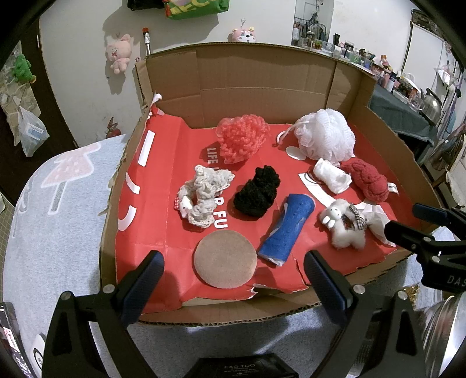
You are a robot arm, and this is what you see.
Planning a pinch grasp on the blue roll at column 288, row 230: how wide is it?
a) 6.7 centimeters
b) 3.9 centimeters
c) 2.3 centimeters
c) 2.3 centimeters
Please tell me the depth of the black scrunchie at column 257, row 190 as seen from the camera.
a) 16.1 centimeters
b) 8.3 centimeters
a) 16.1 centimeters
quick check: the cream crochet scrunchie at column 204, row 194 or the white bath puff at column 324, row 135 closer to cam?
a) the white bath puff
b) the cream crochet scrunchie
b) the cream crochet scrunchie
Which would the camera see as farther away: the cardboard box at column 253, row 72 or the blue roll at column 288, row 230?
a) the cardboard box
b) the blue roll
a) the cardboard box
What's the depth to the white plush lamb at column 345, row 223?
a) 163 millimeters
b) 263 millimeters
a) 163 millimeters
